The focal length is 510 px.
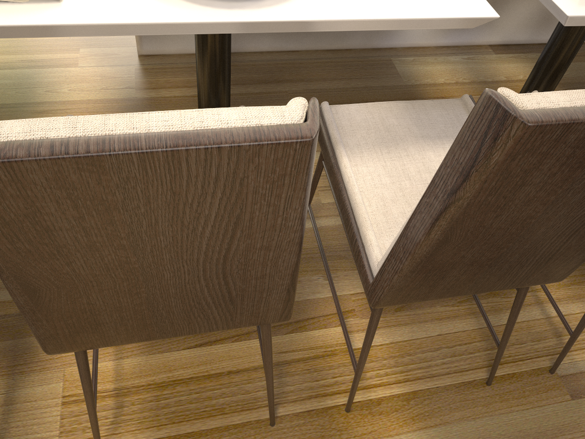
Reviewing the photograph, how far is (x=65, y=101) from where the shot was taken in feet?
5.94

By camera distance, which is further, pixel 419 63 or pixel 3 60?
pixel 419 63

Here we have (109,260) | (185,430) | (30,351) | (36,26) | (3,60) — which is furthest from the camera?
(3,60)

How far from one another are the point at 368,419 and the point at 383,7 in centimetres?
92

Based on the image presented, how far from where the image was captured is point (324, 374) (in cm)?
126

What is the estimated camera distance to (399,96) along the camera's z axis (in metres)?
2.03

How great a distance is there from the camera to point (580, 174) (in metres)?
0.65

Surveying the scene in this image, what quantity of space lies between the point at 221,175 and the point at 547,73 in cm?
159

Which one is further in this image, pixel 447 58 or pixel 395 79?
pixel 447 58

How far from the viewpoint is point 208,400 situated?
119cm

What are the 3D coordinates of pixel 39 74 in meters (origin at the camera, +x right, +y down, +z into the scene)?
(-0.94, -0.46, 1.89)

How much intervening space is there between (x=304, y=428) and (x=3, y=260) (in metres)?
0.85

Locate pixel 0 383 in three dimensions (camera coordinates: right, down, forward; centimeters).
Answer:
(-67, 43, 117)

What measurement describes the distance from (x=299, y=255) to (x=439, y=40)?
188 centimetres

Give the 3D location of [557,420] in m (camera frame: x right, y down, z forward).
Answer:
(0.65, 0.55, 1.25)

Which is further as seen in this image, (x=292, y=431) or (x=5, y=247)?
(x=292, y=431)

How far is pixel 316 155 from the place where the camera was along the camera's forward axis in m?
1.77

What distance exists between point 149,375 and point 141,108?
0.99 metres

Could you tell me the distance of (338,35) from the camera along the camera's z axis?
2156mm

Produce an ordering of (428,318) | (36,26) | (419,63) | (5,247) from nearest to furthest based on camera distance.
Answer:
(5,247)
(36,26)
(428,318)
(419,63)

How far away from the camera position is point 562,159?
2.00 ft

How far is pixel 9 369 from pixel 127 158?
1.00 m

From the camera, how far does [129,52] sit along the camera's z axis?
2.03 metres
